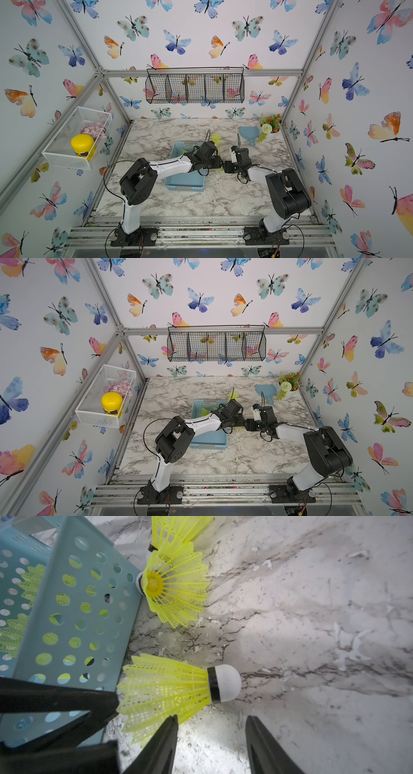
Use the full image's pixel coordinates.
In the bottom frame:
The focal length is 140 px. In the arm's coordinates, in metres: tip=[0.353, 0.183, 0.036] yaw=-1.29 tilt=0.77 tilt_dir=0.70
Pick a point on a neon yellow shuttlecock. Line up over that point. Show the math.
Neon yellow shuttlecock: at (165, 688)
Spot straight below the gripper: (221, 716)
Gap right in the image ≈ -0.027 m
Gap up in the image ≈ 0.022 m
Image right, in the arm's axes = (cos(yaw), sin(yaw)) = (cos(-1.29), sin(-1.29)) = (0.277, -0.961)
Image up, in the arm's axes = (-sin(yaw), cos(yaw)) = (0.961, 0.277)
Move = gap right · image right + gap up · image up = -0.027 · (0.277, -0.961) + 0.022 · (0.961, 0.277) = (0.014, 0.032) m
Goal = tip + move = (0.353, 0.183) + (0.014, 0.032) = (0.367, 0.215) m
Distance to move = √(0.014² + 0.032²) = 0.035 m
Lined up already (within 0.02 m)? 0.035 ≥ 0.02, so no
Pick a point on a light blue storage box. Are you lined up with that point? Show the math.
Light blue storage box: at (73, 612)
Spot straight below the gripper: (221, 716)
Gap right in the image ≈ -0.103 m
Gap up in the image ≈ 0.076 m
Image right, in the arm's axes = (cos(yaw), sin(yaw)) = (cos(-1.29), sin(-1.29)) = (0.277, -0.961)
Image up, in the arm's axes = (-sin(yaw), cos(yaw)) = (0.961, 0.277)
Move = gap right · image right + gap up · image up = -0.103 · (0.277, -0.961) + 0.076 · (0.961, 0.277) = (0.045, 0.120) m
Goal = tip + move = (0.353, 0.183) + (0.045, 0.120) = (0.398, 0.303) m
Distance to move = √(0.045² + 0.120²) = 0.128 m
Lined up (within 0.02 m)? 0.128 ≥ 0.02, so no
